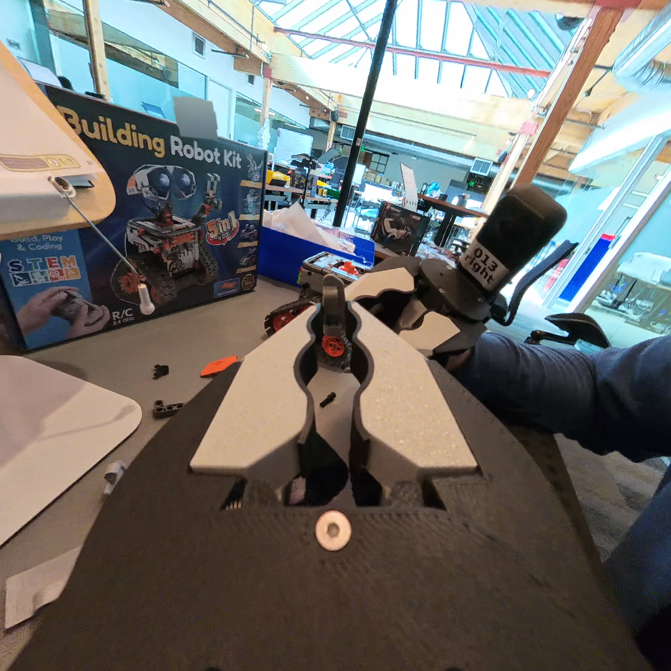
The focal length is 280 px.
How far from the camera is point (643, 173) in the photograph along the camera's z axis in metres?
3.28

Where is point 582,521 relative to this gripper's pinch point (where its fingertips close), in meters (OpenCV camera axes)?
(0.220, 0.181, 0.099)

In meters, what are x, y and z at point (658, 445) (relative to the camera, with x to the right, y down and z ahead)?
(0.328, 0.112, 0.286)

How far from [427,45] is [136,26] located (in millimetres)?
4934

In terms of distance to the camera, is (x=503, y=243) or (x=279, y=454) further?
(x=503, y=243)

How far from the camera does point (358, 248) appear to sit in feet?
2.35

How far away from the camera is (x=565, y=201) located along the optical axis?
16.382ft

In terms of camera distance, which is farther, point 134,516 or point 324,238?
point 324,238

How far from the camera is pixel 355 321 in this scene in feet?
0.39

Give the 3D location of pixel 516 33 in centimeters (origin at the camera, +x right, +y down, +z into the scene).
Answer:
(246.6, -411.4, 383.8)

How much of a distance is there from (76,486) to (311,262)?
0.31m

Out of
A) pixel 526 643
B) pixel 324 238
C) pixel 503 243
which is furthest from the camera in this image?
pixel 324 238

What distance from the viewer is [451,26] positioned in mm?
4408

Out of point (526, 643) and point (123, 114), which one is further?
point (123, 114)

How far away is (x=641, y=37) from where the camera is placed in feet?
8.05

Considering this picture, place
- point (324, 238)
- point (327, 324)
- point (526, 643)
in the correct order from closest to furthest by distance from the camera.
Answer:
1. point (526, 643)
2. point (327, 324)
3. point (324, 238)

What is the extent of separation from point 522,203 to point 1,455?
393mm

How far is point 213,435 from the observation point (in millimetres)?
70

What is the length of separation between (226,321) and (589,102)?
261.56 inches

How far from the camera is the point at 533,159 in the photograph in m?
3.06

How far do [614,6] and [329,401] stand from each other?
4442 millimetres

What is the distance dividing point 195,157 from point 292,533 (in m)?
0.41

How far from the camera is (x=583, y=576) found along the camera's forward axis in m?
0.05

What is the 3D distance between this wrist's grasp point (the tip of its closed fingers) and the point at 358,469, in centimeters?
17.5

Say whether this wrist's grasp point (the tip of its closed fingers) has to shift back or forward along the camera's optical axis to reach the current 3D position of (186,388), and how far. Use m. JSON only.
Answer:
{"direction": "forward", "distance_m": 0.137}

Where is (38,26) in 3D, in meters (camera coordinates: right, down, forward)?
(-4.443, -4.632, 4.214)

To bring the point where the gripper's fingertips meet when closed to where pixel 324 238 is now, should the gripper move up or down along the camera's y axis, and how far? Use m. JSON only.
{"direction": "up", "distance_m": 0.180}
